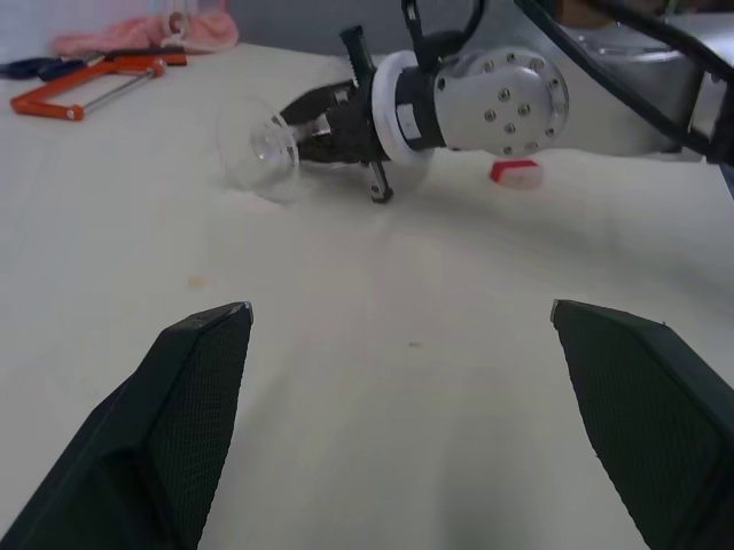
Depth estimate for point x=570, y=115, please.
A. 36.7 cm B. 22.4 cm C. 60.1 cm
B

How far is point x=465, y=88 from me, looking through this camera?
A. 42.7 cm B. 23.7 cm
B

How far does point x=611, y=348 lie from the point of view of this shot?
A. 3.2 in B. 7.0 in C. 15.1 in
A

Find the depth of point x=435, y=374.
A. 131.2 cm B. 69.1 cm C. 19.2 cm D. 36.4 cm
C

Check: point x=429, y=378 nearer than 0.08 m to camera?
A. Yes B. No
B

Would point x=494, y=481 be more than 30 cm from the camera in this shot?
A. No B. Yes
A

